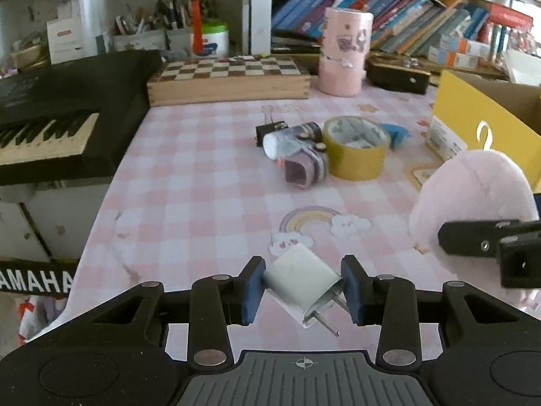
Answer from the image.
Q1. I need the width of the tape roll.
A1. 73mm

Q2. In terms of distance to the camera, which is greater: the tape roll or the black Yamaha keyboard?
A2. The black Yamaha keyboard

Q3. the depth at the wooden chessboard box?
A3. 522mm

